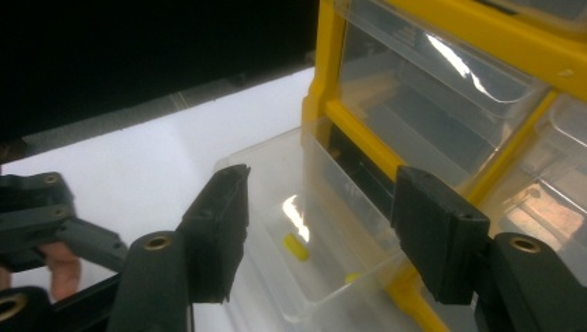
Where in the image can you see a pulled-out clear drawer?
[291,228]

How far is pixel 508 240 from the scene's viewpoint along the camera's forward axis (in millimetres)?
66

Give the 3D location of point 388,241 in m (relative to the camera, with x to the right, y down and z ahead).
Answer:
(0.063, 0.050, 0.199)

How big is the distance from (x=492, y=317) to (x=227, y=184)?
70mm

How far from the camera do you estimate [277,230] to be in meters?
0.288

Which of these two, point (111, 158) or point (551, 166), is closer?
point (551, 166)

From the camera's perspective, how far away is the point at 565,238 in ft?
0.430

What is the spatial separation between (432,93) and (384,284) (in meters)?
0.146

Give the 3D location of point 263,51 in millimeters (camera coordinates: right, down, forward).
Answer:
(-102, -397, 1046)

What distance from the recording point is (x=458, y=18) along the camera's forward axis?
12.0 centimetres

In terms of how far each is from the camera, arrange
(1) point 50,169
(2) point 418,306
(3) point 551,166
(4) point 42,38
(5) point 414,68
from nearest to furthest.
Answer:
1. (3) point 551,166
2. (5) point 414,68
3. (2) point 418,306
4. (1) point 50,169
5. (4) point 42,38

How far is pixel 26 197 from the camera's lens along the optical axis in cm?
15.4

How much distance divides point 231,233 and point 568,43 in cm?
12.1

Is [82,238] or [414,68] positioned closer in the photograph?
[82,238]

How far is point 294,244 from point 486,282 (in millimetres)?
219

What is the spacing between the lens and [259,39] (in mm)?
1006

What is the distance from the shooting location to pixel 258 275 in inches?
10.32

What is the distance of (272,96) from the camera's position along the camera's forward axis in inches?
16.95
